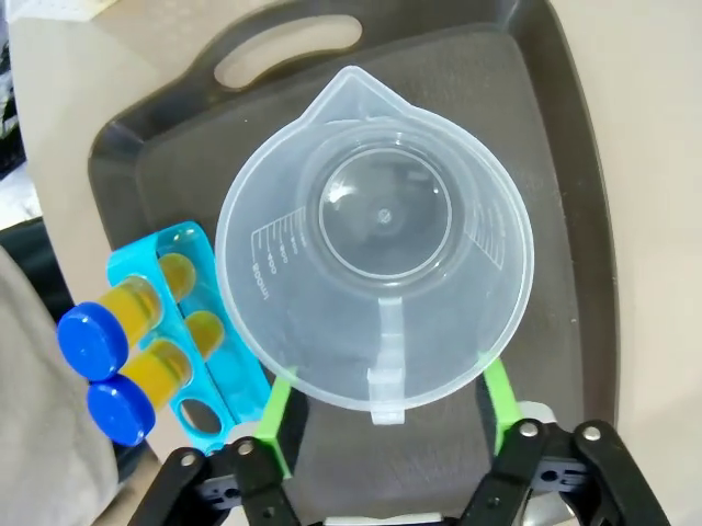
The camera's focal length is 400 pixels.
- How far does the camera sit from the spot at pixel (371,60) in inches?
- 7.9 inches.
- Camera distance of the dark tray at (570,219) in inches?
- 8.2 inches.
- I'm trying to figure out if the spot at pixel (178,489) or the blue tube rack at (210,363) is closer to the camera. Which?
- The spot at pixel (178,489).
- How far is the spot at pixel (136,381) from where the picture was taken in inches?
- 6.1 inches.
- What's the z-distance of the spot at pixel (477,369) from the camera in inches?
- 4.4 inches.
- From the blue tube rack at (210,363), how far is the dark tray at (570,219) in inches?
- 8.9 inches.
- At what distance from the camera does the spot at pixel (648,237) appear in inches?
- 8.3 inches.
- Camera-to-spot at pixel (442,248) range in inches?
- 8.0 inches.
